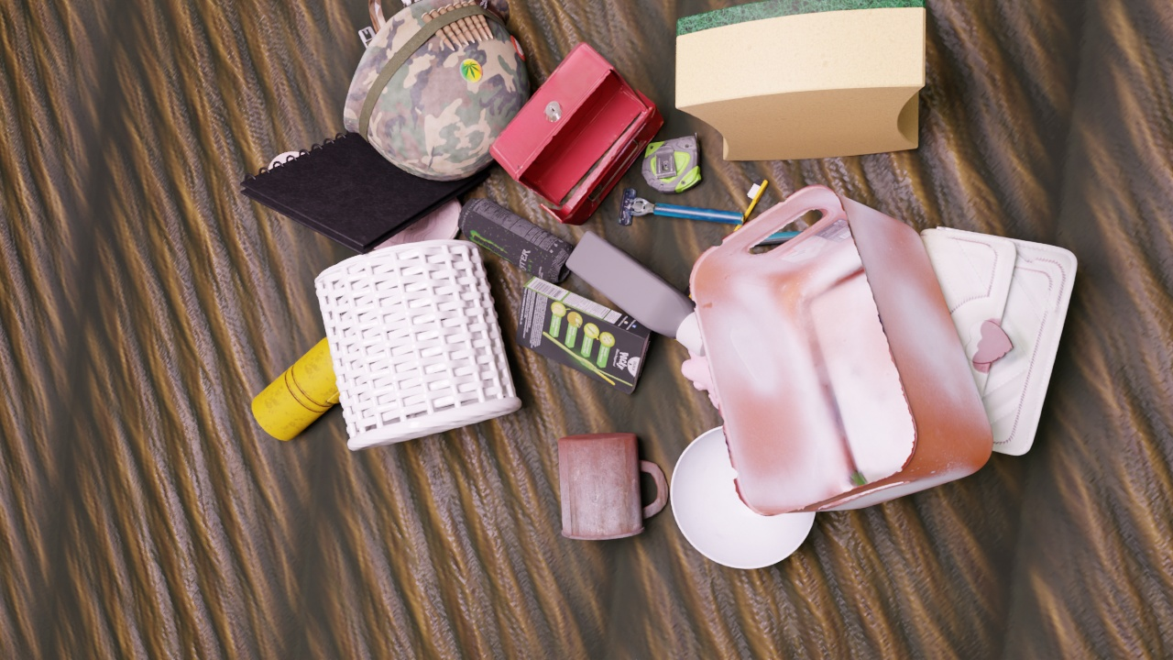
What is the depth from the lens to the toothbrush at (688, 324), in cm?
90.9
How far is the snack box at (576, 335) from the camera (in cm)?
93.1
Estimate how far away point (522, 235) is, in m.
0.933
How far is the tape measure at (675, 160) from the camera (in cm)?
91.9
